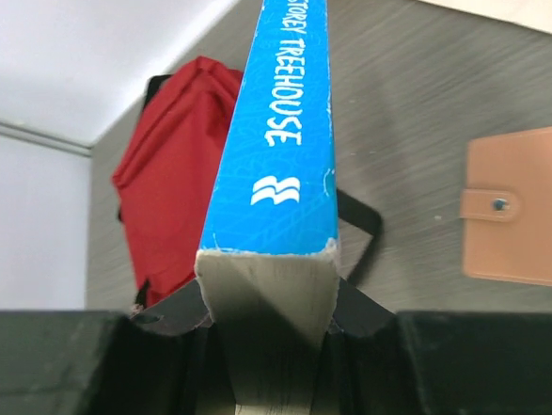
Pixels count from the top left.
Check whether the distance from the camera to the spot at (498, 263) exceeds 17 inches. No.
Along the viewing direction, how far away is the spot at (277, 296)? 2.3 inches.
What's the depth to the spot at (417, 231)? 12.2 inches.
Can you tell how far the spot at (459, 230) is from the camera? 11.3 inches.
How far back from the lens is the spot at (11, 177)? 31.1 inches.
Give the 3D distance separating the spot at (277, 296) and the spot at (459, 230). 10.7 inches.
